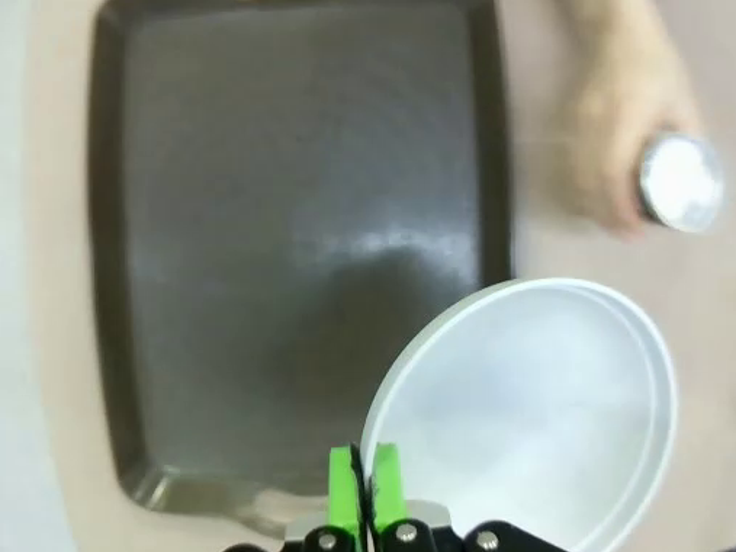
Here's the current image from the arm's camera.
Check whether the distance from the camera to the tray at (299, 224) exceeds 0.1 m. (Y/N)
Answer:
Y
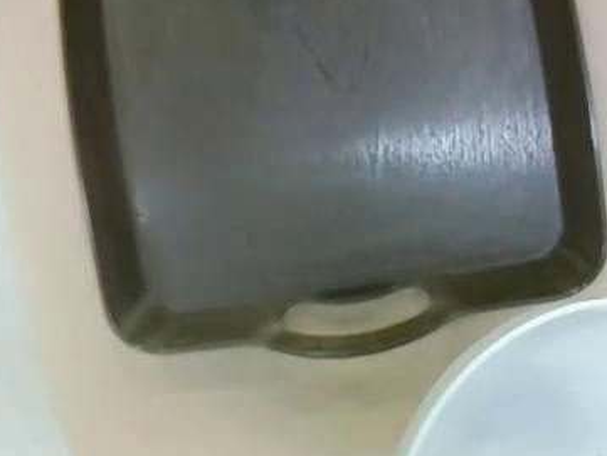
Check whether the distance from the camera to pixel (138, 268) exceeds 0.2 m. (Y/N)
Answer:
Y
